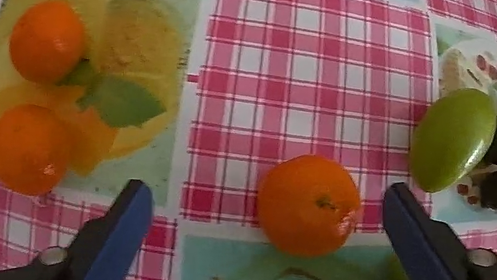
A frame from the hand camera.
Query: How wide should I open the fingers to get around the orange @ (307, 198), in m? Tell me briefly.
Result: About 0.037 m, judging by the image.
Query: Please estimate how far the green mango @ (453, 135) lies from the orange @ (307, 198). Give it in m. Tell me briefly.
Result: Best guess: 0.072 m.
